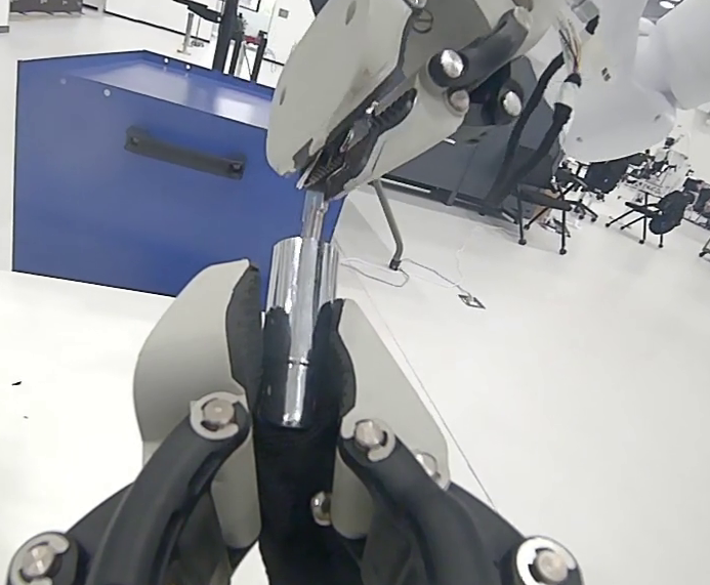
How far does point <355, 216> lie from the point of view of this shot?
approximately 342.0 cm
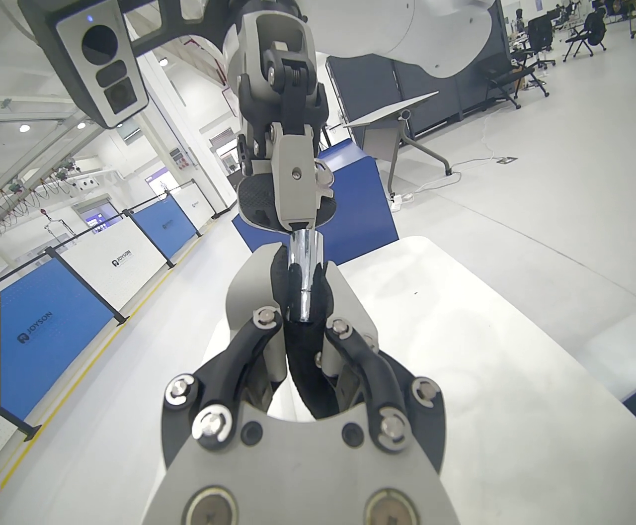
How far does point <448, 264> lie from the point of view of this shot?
approximately 45.2 cm
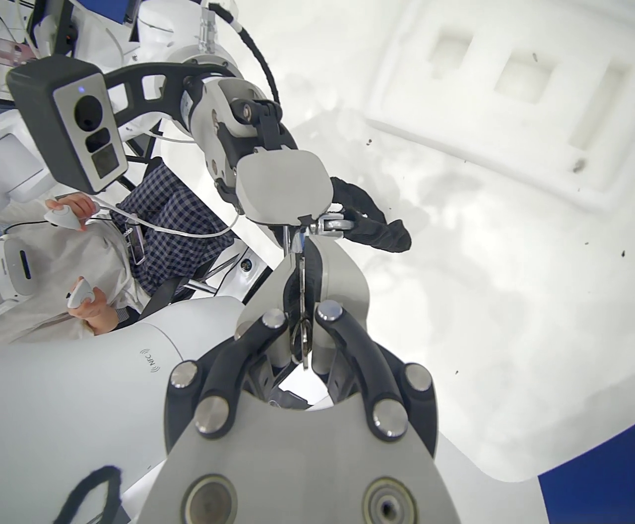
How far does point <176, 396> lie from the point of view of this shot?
approximately 6.1 cm
